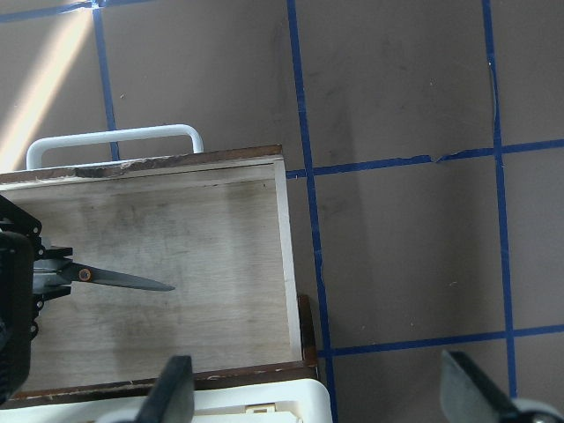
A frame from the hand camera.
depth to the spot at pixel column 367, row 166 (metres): 0.512
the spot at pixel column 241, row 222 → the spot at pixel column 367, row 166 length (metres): 0.191
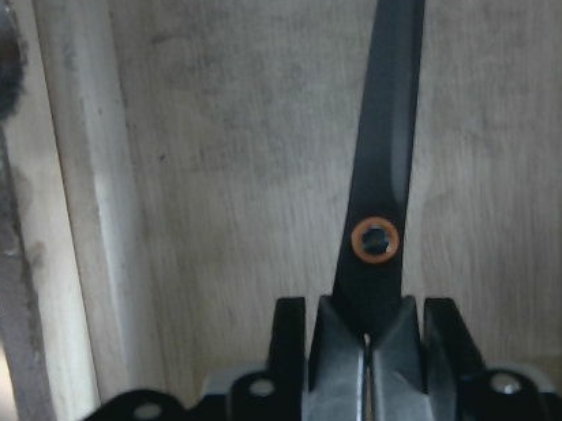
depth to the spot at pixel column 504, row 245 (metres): 0.230
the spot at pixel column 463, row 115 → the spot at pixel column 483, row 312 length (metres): 0.075
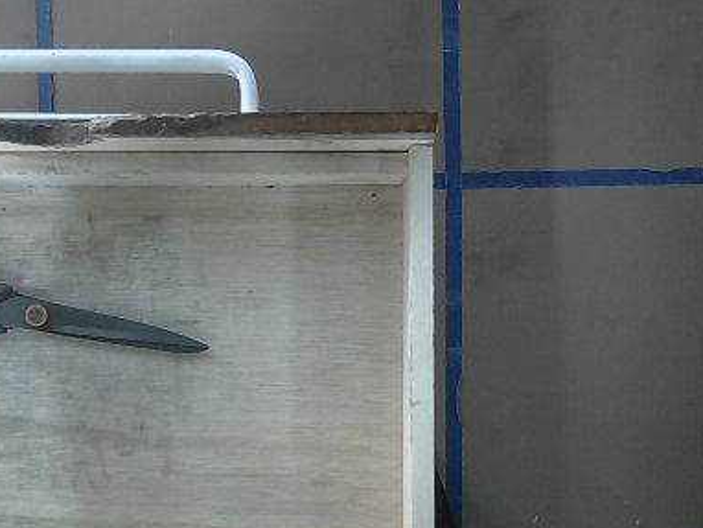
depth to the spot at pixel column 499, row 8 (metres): 0.501
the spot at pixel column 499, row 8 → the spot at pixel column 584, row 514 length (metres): 0.308
